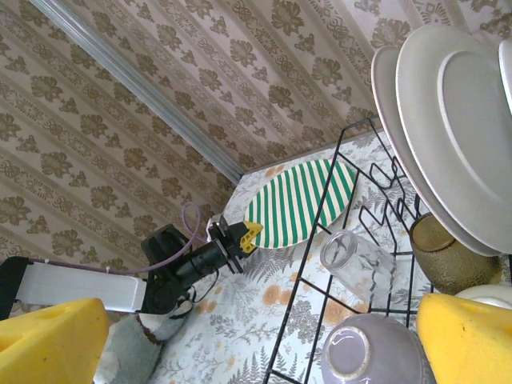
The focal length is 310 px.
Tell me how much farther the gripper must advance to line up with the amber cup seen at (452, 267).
Close to 16.9 centimeters.
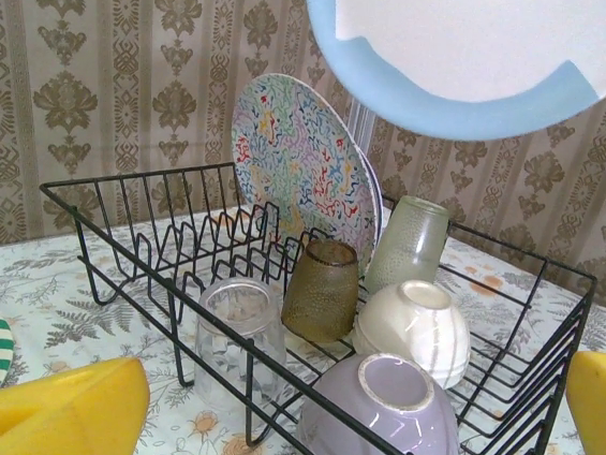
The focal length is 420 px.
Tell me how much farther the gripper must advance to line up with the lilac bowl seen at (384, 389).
Close to 12.4 centimeters.
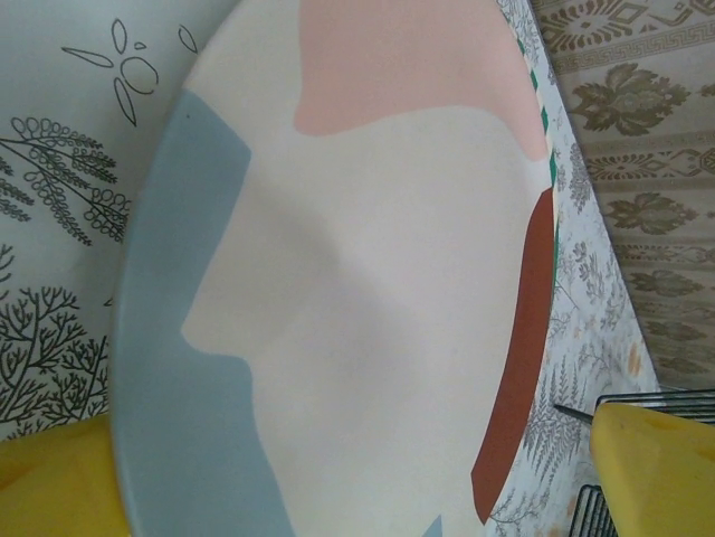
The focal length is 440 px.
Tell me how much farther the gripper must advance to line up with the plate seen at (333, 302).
Close to 5.9 centimeters.
